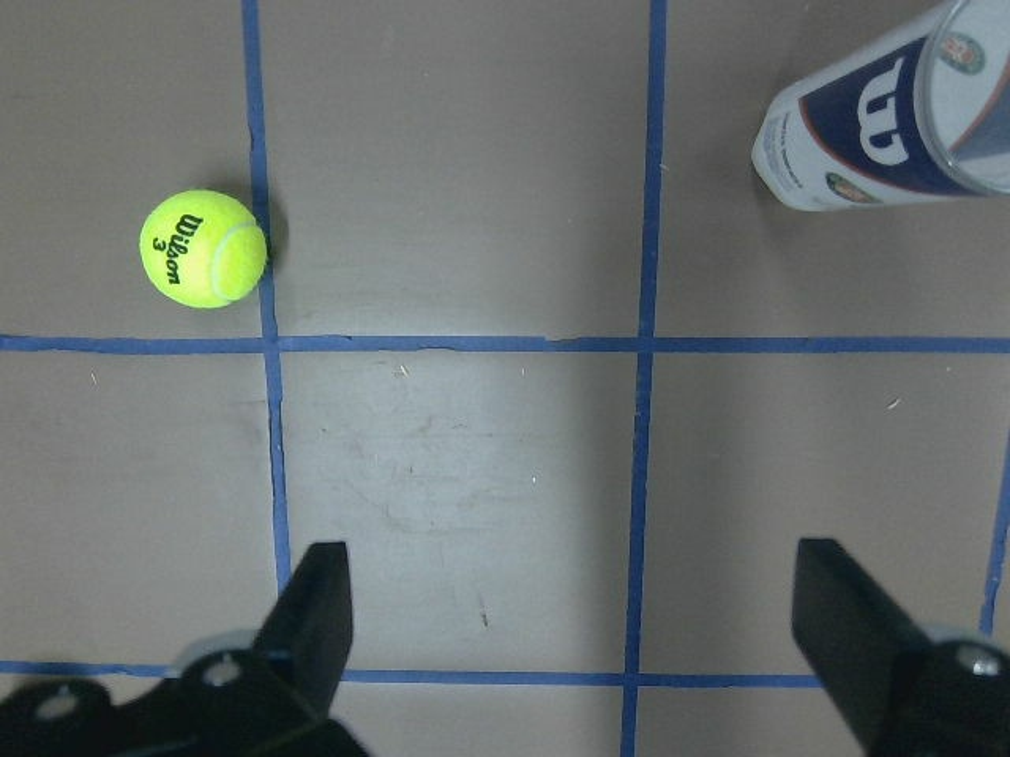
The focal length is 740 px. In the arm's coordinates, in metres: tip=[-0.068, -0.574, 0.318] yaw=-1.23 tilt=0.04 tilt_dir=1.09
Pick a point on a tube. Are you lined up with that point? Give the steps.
Tube: at (884, 134)
Where the gripper would land: (562, 351)
Offset right in the image ≈ 0.126 m
Offset up in the image ≈ 0.107 m
Image right, in the arm's axes = (cos(yaw), sin(yaw)) = (cos(-1.23), sin(-1.23)) = (0.334, -0.942)
Image up, in the arm's axes = (-sin(yaw), cos(yaw)) = (0.942, 0.334)
Move = offset right · image right + offset up · image up = 0.126 · (0.334, -0.942) + 0.107 · (0.942, 0.334) = (0.143, -0.083) m
New position = tip + move = (-0.068, -0.574) + (0.143, -0.083) = (0.075, -0.657) m
Length of the move = √(0.143² + (-0.083)²) = 0.165 m
Lined up (within 0.02 m)? 0.165 ≥ 0.02, so no
